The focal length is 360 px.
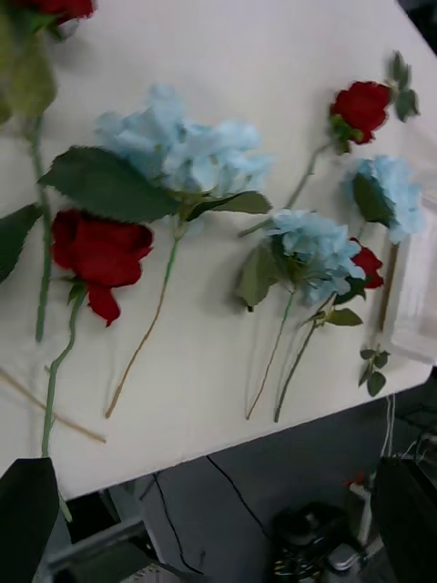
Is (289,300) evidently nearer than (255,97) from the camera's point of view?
No

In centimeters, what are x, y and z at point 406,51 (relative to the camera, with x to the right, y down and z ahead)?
(33.9, -43.0, 63.1)

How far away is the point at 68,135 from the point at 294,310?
0.38 m

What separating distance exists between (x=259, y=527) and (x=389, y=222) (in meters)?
1.98

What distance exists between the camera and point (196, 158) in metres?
0.27

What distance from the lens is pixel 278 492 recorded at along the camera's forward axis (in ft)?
6.65

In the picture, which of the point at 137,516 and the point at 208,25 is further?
the point at 137,516

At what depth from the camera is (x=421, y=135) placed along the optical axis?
2.374 feet

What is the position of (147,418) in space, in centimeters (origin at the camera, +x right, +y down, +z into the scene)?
(-7.8, 14.5, 40.7)

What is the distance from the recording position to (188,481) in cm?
154.9

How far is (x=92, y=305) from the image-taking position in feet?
0.96

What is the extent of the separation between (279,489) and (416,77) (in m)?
2.05

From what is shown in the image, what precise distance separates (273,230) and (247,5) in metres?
0.26

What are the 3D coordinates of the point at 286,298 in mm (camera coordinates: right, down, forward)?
(104, 10, 531)

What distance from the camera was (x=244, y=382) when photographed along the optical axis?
0.50m

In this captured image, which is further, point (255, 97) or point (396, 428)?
point (396, 428)

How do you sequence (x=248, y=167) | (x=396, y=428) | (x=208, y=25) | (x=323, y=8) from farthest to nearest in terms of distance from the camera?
(x=396, y=428)
(x=323, y=8)
(x=208, y=25)
(x=248, y=167)

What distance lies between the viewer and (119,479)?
0.40 m

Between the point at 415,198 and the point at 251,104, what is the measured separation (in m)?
0.32

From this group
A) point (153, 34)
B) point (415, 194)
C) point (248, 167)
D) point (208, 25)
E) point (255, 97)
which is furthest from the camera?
point (415, 194)

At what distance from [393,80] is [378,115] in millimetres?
191

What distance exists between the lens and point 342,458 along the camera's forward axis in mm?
2469

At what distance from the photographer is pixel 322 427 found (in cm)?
223.3
